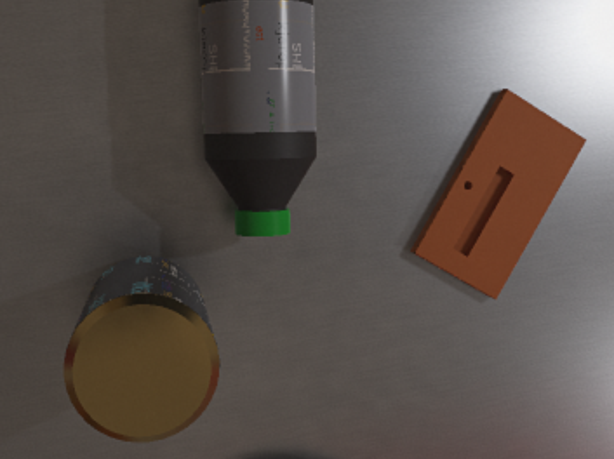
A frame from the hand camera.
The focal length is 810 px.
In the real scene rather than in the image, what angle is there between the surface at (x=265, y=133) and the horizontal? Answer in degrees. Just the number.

3

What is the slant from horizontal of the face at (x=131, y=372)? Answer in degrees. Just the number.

0

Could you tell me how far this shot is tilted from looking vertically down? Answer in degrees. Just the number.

12

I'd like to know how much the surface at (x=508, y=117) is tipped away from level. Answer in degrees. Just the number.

0

